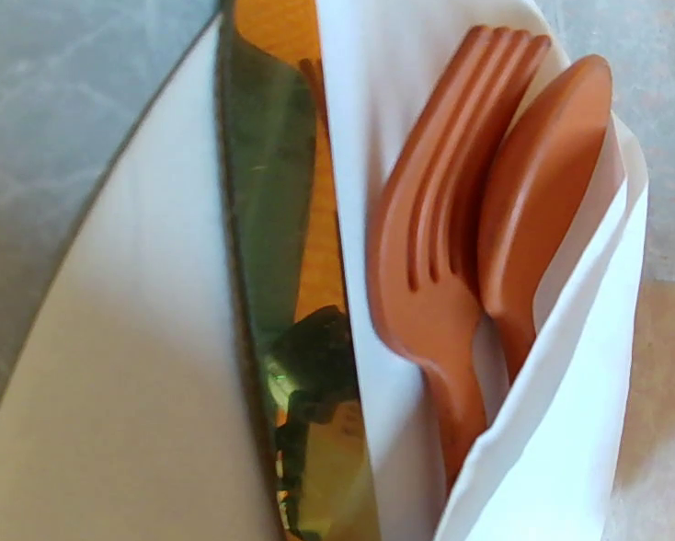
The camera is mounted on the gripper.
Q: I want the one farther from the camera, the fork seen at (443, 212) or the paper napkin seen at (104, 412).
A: The fork, by depth.
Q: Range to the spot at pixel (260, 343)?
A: I'd estimate 70 millimeters.
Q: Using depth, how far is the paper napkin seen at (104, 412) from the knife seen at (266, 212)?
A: About 28 millimeters.
